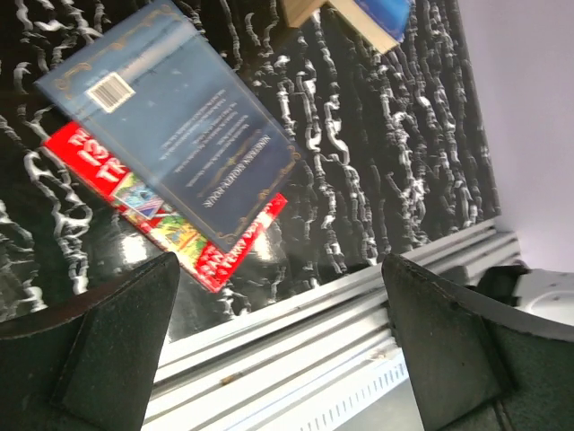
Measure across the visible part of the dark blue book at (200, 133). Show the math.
Physical size ≈ 20.8 cm
Edges: (99, 39), (270, 198)
Apparent size = √((270 - 99)² + (198 - 39)²) = 233 px
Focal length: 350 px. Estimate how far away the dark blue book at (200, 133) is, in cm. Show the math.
Distance = focal length × physical size / apparent size = 350 × 20.8 / 233 = 31.2 cm
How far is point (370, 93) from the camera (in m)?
0.524
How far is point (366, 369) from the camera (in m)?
0.463
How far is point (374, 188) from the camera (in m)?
0.508
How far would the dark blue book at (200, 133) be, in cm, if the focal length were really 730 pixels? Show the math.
Distance = focal length × physical size / apparent size = 730 × 20.8 / 233 = 65.2 cm
